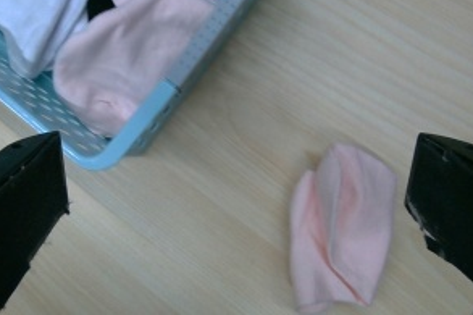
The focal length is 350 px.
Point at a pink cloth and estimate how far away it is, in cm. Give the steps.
Location: (344, 194)
Endpoints: (291, 225), (389, 234)
Size in pixels = √((389 − 291)² + (234 − 225)²) = 98 px
Actual size ≈ 6.7 cm
Depth = focal length × actual size ÷ size in pixels = 350 × 6.7 ÷ 98 = 23.9 cm
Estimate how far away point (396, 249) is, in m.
0.24
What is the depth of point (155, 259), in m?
0.26
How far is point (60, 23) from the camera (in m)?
0.28
